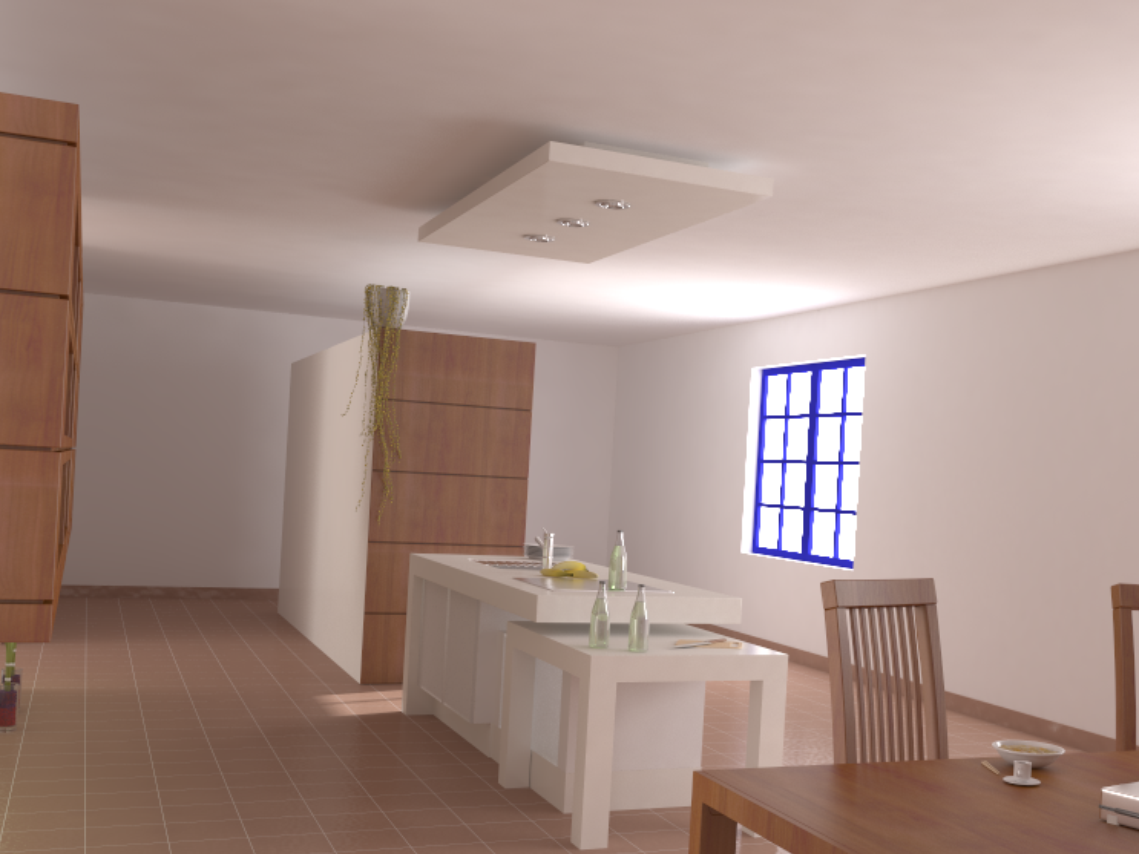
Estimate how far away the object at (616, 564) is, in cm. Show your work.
Opposite edges: (620, 531), (616, 590)
Physical size ~ 23.2 cm
Apparent size = sqrt((620 - 616)**2 + (590 - 531)**2) = 59 px
Focal length ~ 1360 px
Depth = focal length * physical size / apparent size = 1360 * 23.2 / 59 = 534.8 cm
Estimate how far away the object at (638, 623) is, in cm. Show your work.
Opposite edges: (642, 584), (635, 652)
Physical size ~ 23.5 cm
Apparent size = sqrt((642 - 635)**2 + (652 - 584)**2) = 68 px
Depth = focal length * physical size / apparent size = 1360 * 23.5 / 68 = 470.0 cm
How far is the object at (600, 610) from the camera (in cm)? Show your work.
Opposite edges: (601, 580), (598, 648)
Physical size ~ 23.6 cm
Apparent size = sqrt((601 - 598)**2 + (648 - 580)**2) = 68 px
Depth = focal length * physical size / apparent size = 1360 * 23.6 / 68 = 472.0 cm
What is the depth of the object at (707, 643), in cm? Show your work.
Opposite edges: (674, 644), (741, 642)
Physical size ~ 24.6 cm
Apparent size = sqrt((741 - 674)**2 + (644 - 642)**2) = 67 px
Depth = focal length * physical size / apparent size = 1360 * 24.6 / 67 = 499.3 cm
